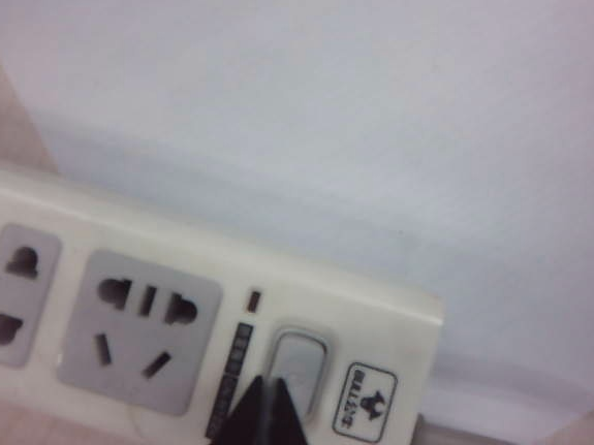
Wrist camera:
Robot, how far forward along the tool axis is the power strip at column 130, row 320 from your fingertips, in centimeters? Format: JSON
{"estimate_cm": 2.1}
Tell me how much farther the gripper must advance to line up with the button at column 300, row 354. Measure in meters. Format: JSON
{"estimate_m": 0.018}
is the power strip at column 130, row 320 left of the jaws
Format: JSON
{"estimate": true}
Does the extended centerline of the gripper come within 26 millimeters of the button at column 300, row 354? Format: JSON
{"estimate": true}
